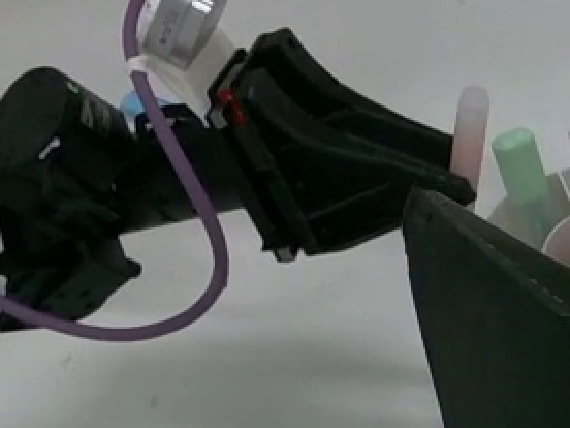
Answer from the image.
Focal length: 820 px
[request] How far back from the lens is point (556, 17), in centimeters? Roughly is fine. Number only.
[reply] 67
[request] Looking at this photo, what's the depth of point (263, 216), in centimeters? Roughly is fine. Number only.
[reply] 41
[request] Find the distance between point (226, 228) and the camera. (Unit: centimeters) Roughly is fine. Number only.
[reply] 67
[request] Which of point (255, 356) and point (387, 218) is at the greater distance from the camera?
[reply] point (255, 356)
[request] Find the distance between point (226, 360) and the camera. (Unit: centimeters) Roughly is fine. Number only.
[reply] 62
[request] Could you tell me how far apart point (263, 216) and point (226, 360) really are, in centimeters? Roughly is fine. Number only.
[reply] 23
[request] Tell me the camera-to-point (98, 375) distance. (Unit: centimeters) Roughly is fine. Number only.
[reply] 64
